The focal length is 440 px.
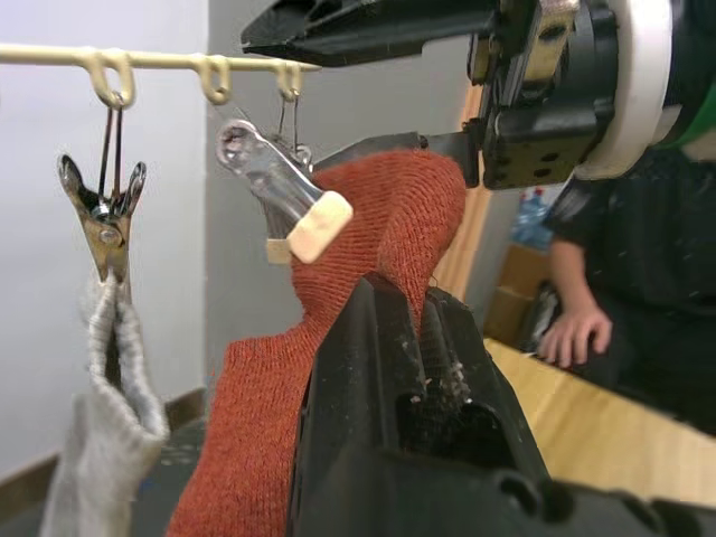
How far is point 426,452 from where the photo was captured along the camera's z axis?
2.65 inches

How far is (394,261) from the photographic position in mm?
89

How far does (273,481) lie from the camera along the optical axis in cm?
9.1

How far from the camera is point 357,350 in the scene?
0.068 m

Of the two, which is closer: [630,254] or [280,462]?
[280,462]

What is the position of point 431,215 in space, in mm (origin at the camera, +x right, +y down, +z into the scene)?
(18, -12, 98)

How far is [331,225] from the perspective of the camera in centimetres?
12.5

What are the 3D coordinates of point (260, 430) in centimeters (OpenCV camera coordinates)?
(-2.2, 3.8, 10.4)

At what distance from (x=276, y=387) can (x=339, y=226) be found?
4.7cm

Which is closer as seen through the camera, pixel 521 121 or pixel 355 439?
pixel 355 439

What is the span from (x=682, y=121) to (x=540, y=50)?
56mm

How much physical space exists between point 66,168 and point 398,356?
0.559ft

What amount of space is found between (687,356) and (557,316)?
266mm

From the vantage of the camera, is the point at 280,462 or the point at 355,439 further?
the point at 280,462

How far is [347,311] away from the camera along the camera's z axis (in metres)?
0.078

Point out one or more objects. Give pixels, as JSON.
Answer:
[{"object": "clip", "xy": [282, 200]}]

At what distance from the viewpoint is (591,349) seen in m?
0.841

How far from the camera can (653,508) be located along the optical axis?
4.9 cm
